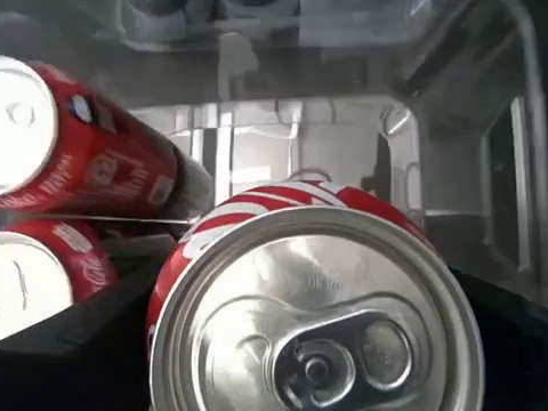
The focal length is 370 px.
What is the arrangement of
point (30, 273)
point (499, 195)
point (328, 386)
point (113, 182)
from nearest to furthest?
point (328, 386) < point (30, 273) < point (113, 182) < point (499, 195)

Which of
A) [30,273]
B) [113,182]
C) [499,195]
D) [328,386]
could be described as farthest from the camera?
[499,195]

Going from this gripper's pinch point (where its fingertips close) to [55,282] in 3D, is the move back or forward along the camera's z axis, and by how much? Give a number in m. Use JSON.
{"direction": "forward", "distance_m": 0.023}

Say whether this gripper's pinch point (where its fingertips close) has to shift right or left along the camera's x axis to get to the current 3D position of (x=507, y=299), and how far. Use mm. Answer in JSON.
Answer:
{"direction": "right", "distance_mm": 41}

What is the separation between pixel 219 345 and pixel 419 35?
0.868 feet

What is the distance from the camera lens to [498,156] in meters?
0.25

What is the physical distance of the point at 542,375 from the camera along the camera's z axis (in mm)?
61

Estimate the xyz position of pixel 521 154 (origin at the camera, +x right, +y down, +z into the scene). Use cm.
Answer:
(16.5, -3.4, 25.1)

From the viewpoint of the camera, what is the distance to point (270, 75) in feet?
0.86

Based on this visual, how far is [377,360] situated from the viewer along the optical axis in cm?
6.6

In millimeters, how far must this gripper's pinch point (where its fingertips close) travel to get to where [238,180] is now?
157

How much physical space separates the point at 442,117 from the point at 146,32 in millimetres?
211

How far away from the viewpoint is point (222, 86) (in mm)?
264

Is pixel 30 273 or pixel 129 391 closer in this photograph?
pixel 129 391

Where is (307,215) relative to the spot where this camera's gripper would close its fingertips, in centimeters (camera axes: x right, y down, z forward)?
(-0.1, -1.8, -4.0)

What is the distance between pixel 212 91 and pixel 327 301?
22.6 centimetres

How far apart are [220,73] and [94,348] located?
0.24 m

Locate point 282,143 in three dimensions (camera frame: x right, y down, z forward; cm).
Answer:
(0.6, -4.3, 25.9)

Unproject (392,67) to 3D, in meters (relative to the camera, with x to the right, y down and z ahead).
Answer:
(0.082, -0.095, 0.259)

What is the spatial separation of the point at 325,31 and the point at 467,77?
0.10 m

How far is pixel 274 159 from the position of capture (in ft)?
0.85

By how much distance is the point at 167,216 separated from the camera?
258 millimetres

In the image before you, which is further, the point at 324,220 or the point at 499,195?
the point at 499,195

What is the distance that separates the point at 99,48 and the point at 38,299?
0.21 metres

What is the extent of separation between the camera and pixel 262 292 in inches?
2.67

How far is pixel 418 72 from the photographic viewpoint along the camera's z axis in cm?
25.8

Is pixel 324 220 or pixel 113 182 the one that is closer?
pixel 324 220
